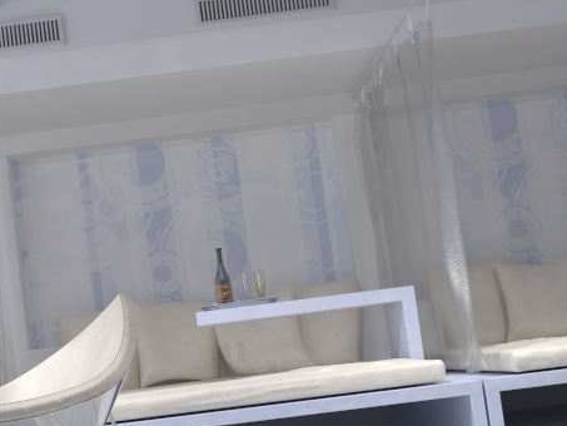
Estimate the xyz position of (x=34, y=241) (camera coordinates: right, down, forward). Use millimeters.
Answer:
(-1537, 171, 6743)

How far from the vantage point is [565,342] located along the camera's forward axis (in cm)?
487

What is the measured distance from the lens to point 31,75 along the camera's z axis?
567 centimetres

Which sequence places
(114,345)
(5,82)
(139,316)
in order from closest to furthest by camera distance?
(114,345) → (5,82) → (139,316)

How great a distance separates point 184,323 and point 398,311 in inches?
57.1

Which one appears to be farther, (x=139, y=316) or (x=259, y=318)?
(x=139, y=316)

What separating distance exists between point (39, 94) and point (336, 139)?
1.95 meters

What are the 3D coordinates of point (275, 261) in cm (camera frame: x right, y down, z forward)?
(-5, 30, 686)

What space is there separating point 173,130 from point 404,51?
1.87 metres

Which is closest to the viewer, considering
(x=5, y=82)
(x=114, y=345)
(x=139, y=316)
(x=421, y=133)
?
(x=114, y=345)

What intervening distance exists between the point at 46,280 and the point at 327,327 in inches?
68.4

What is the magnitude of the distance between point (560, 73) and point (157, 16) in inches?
102

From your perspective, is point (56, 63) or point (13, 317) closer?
point (56, 63)

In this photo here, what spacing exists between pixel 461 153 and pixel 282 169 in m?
1.11

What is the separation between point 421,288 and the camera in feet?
18.2

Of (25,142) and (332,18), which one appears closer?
(332,18)

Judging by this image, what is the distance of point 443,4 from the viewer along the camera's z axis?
19.4 feet

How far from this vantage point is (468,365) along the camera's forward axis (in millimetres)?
4636

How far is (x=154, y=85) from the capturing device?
5.95 metres

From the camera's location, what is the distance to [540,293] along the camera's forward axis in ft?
21.6

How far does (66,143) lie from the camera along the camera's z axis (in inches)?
261

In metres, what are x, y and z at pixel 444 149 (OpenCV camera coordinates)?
(0.68, -0.27, 4.85)

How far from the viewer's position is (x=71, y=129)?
21.8 feet
